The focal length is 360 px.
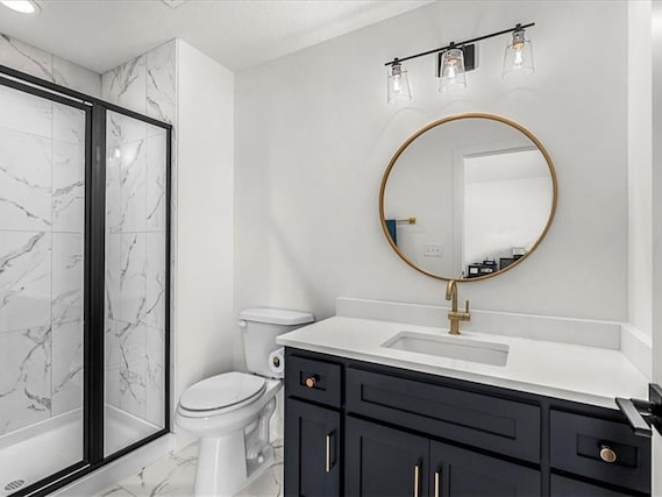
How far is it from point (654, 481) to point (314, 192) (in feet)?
5.76

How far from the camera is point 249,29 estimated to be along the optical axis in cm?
196

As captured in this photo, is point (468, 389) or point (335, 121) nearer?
point (468, 389)

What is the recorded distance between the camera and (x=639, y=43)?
48.5 inches

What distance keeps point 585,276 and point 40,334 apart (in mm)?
2803

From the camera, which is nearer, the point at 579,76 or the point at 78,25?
the point at 579,76

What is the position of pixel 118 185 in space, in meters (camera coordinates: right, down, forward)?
(-1.17, -0.35, 1.97)

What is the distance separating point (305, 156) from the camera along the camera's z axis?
83.2 inches

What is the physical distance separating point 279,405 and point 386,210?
1.34 metres

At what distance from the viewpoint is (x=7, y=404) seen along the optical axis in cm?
196

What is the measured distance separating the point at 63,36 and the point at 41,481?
2.31 metres

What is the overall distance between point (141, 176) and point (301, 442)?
66.0 inches

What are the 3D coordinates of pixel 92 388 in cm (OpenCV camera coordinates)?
(-118, 69, 178)

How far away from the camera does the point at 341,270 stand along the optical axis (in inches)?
78.8

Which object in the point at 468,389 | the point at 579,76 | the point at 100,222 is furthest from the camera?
the point at 100,222

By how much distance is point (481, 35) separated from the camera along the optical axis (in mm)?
1632

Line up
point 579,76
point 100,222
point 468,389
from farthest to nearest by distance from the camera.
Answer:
point 100,222 > point 579,76 > point 468,389

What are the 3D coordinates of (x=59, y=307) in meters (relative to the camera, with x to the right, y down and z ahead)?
(-1.55, 0.34, 2.05)

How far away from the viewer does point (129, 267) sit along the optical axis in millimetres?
2043

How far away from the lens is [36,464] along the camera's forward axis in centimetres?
178

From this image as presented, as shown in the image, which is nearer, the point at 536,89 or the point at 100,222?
the point at 536,89

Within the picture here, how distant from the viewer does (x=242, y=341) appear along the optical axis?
2.31 meters

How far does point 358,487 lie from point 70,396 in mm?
1671
